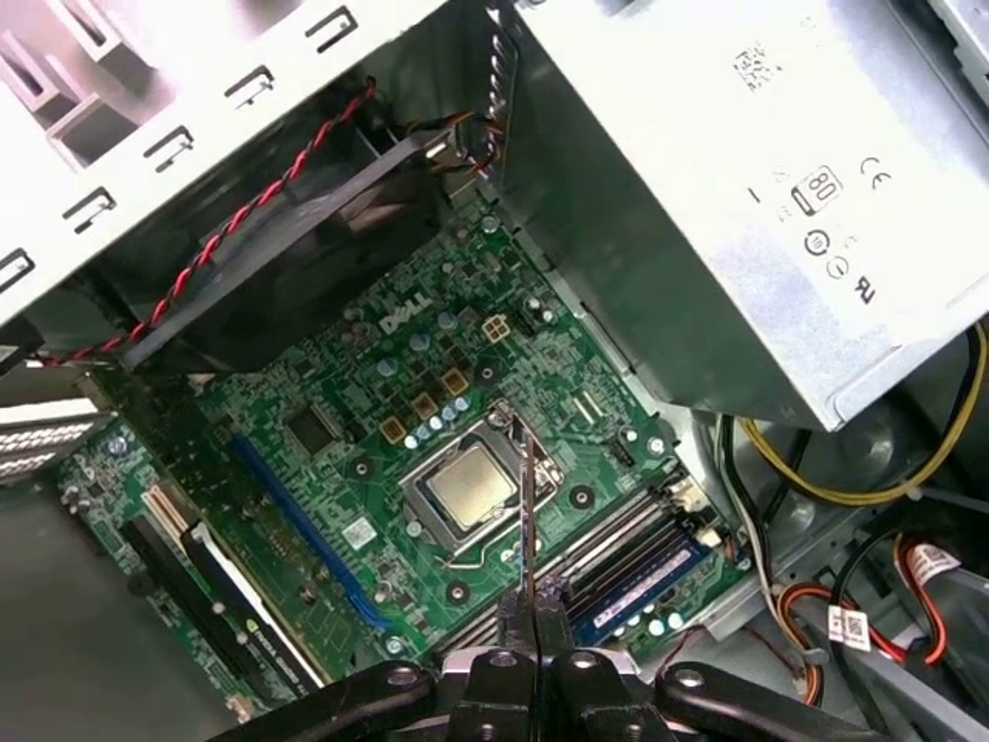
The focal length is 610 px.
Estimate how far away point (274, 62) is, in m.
0.13
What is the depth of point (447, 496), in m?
0.29
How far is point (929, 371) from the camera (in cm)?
26.6
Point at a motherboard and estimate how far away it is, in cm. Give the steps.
Location: (314, 510)
Edges: (163, 613), (628, 387)
Size in pixels = sqrt((628 - 163)^2 + (613 - 387)^2) = 517 px
Actual size: about 24.6 cm
Depth = focal length * actual size / size in pixels = 610 * 24.6 / 517 = 29.0 cm
